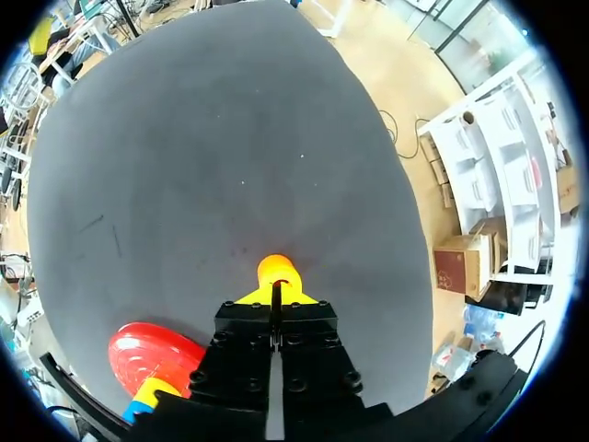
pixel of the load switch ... no load switch in view
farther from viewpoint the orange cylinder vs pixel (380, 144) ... pixel (380, 144)
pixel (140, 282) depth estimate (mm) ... 149
